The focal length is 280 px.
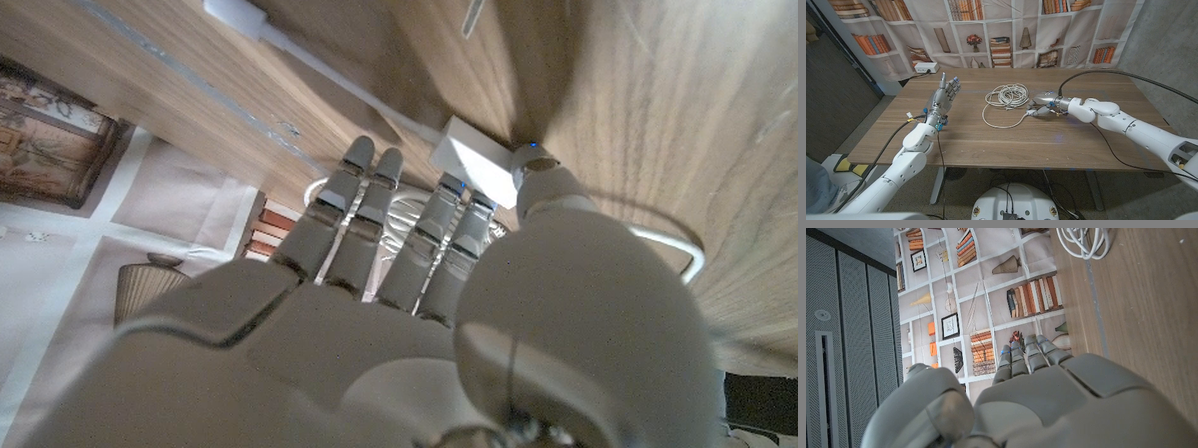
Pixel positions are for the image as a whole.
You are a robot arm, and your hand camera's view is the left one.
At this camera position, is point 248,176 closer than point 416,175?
No

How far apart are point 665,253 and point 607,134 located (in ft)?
0.439

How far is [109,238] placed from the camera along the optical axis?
359 millimetres

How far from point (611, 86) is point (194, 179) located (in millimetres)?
486

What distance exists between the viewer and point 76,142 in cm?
33.5

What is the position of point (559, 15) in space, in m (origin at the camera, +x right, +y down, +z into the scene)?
(0.045, -0.054, 0.081)

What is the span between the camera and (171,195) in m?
0.397

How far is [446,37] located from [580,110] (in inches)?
2.23

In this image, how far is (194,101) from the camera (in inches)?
9.11

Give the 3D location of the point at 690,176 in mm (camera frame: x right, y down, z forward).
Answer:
(123, -18, 117)

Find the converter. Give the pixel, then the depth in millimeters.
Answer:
(475, 163), 130 millimeters

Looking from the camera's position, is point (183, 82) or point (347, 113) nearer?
point (347, 113)

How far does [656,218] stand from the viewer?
152 millimetres

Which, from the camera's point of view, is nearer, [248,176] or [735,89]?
[735,89]

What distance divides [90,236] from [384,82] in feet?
1.391

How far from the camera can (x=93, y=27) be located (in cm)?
17.8

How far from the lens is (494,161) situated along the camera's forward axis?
0.126 meters

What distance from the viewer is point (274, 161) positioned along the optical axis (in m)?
0.305
